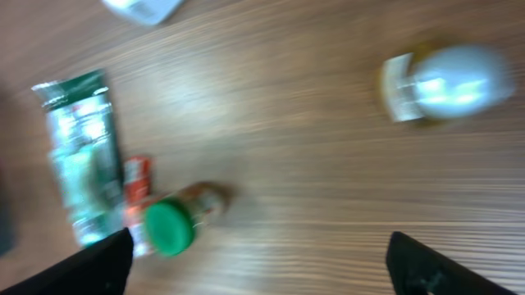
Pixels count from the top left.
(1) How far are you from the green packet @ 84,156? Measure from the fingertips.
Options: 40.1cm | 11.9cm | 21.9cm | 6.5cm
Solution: 40.1cm
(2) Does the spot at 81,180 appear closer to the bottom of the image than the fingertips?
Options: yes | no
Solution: no
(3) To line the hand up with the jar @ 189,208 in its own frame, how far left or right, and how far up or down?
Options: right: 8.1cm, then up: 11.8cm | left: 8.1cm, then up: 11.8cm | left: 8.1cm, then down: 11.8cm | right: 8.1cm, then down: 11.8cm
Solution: left: 8.1cm, then down: 11.8cm
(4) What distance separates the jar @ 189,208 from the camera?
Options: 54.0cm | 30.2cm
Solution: 30.2cm
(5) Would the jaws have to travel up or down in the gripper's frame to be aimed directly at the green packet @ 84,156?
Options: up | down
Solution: down
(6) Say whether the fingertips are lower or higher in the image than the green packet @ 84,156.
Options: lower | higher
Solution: lower
